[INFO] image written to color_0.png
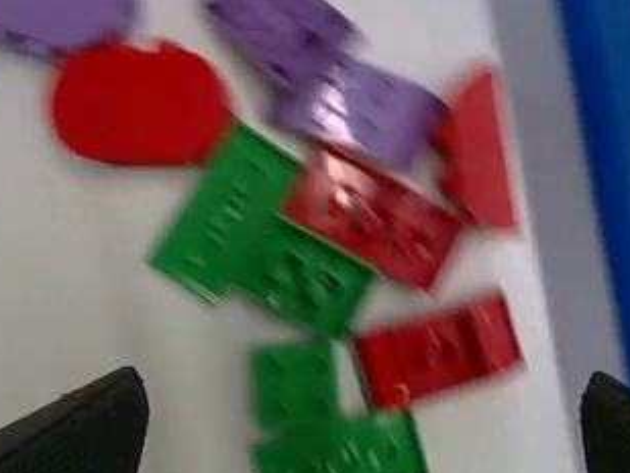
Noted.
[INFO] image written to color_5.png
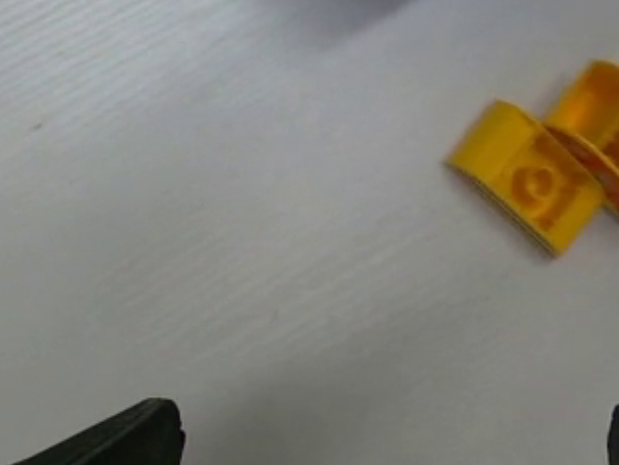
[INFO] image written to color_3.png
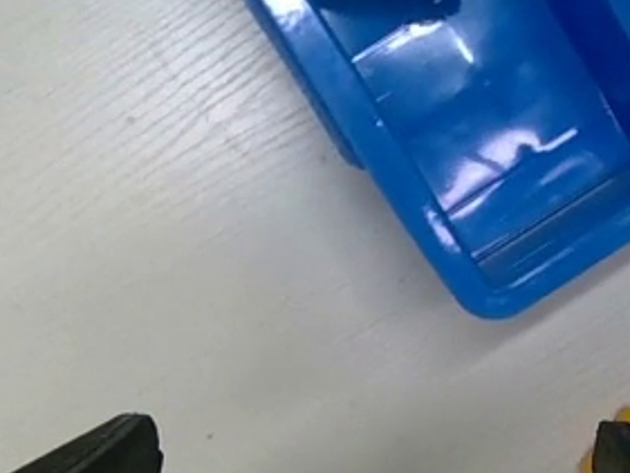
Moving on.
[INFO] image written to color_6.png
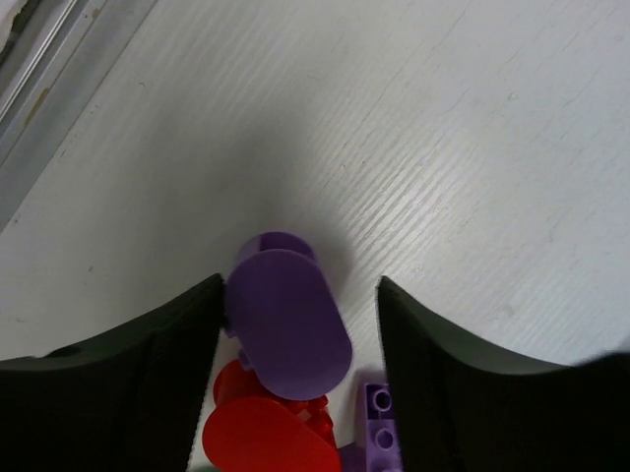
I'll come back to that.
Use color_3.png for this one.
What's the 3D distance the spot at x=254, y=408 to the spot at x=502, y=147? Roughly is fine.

140 mm

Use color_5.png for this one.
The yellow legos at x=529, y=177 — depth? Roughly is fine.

298 mm

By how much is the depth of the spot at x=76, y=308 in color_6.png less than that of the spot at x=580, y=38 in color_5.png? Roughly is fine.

154 mm

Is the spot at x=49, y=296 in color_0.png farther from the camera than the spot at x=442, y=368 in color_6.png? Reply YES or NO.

YES

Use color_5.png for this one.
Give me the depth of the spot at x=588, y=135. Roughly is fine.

284 mm

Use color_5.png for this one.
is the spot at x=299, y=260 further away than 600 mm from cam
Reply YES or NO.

NO

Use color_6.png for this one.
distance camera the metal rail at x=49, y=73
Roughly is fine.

143 mm

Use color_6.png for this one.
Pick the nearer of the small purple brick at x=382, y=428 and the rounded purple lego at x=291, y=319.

The rounded purple lego

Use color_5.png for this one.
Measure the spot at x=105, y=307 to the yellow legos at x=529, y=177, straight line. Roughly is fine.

168 mm

